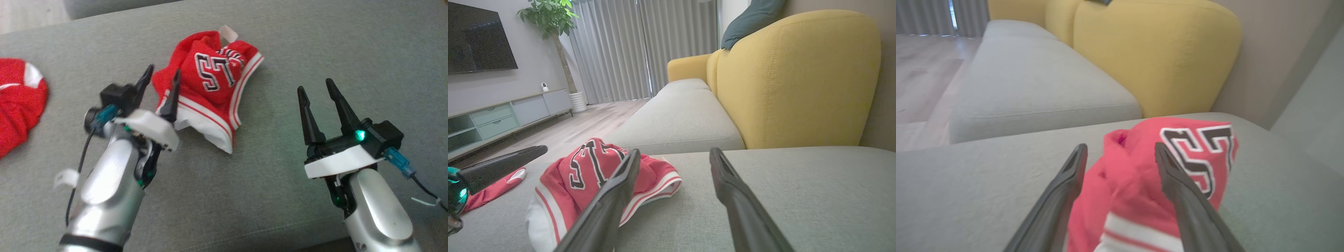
measured distance the garment seen at (584, 174) to the spot at (797, 77)	521 mm
sensor-to-spot at (690, 198) distance	274 mm
the garment seen at (584, 174) depth	202 mm
nearest pick (the spot at (792, 236), the spot at (797, 77))	the spot at (792, 236)
measured depth of the spot at (525, 135)	2279 mm
sensor-to-spot at (514, 51) distance	2349 mm
est. distance the spot at (585, 180) to the spot at (525, 135)	2805 mm
range to the spot at (523, 77)	2484 mm
